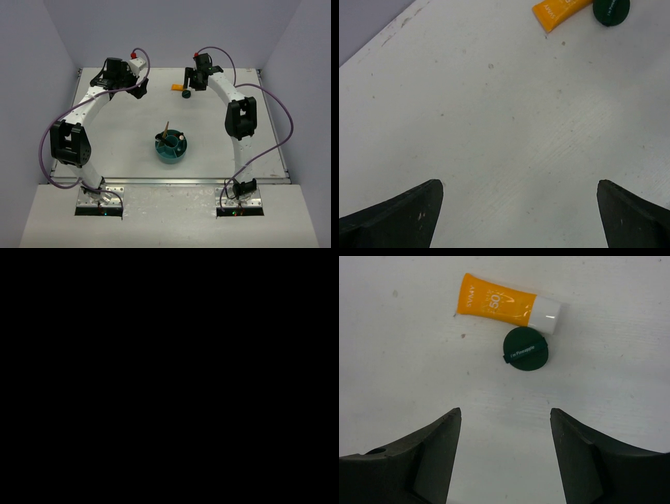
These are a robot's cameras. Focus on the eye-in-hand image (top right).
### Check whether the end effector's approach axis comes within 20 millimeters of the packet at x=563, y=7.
No

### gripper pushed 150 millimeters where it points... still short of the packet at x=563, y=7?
Yes

